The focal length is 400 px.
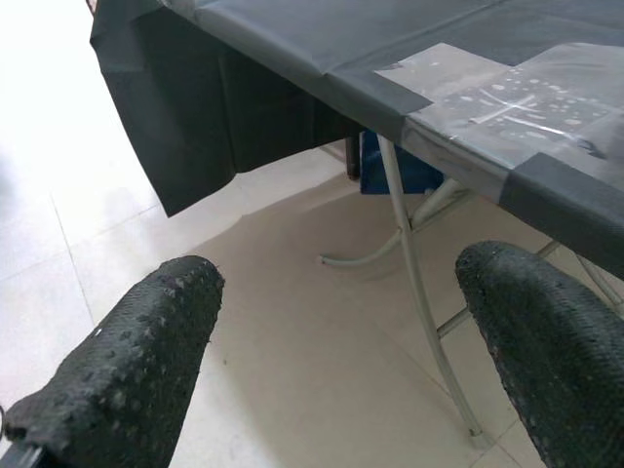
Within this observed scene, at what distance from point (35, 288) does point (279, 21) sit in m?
1.050

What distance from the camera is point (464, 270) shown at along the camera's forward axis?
0.097 meters

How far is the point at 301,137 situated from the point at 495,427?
69.8 centimetres

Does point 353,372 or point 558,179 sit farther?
point 353,372

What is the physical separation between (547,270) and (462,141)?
10.5 cm

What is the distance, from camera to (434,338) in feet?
2.310

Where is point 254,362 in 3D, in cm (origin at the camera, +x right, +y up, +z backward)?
(-12.4, -26.0, -81.1)

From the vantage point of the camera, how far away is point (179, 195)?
34.21 inches

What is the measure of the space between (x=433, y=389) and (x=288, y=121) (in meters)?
0.620

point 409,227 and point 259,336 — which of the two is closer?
point 409,227

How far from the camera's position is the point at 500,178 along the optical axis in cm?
15.6

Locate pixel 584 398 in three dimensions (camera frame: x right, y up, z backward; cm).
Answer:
(4.3, -2.5, -6.1)

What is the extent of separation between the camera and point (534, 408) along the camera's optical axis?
2.87 inches

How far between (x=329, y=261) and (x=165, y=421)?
89.9 cm

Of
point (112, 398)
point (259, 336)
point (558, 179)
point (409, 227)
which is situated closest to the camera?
point (112, 398)

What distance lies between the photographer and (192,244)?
104.2 cm

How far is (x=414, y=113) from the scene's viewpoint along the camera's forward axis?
0.622ft

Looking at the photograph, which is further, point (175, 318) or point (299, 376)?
point (299, 376)

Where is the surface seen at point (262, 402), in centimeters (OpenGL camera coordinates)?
(-10.0, -32.1, -75.7)

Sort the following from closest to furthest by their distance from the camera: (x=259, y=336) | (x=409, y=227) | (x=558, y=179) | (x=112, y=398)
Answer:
(x=112, y=398)
(x=558, y=179)
(x=409, y=227)
(x=259, y=336)

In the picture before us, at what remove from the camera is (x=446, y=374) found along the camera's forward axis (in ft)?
2.323

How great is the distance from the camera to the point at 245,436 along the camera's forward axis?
0.716 meters

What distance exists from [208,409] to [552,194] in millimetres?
768
